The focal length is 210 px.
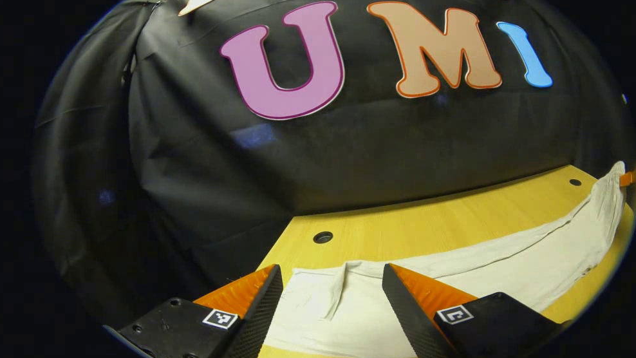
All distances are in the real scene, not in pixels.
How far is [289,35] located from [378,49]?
203 mm

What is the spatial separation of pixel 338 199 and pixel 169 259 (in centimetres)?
63.2

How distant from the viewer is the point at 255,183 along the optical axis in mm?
576

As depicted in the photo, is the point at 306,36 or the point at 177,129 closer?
the point at 306,36

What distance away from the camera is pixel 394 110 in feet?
1.35

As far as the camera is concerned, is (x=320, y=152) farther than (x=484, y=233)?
Yes

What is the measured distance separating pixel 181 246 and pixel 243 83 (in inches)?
25.51

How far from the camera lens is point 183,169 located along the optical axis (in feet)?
1.76

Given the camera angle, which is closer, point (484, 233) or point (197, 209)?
point (484, 233)

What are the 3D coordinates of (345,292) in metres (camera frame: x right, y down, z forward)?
(0.042, 0.213, 0.293)

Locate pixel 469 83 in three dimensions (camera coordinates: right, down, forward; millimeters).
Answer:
(350, -257, 336)

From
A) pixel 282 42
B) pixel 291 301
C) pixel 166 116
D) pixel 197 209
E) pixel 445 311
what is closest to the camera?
pixel 445 311

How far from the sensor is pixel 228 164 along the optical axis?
21.49 inches

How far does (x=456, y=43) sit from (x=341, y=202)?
1.879ft

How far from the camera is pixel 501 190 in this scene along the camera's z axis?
0.43 m

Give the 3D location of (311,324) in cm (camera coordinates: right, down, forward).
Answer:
(-1.4, 24.1, 23.1)

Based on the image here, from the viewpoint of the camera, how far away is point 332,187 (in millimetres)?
546

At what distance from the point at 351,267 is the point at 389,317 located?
0.14 meters

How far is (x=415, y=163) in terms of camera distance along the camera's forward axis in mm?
468

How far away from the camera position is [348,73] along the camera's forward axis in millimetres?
388

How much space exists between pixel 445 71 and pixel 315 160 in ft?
1.33

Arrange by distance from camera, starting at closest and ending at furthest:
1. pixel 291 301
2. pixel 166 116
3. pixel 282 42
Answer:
1. pixel 291 301
2. pixel 282 42
3. pixel 166 116

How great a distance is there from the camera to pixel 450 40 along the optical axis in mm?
295
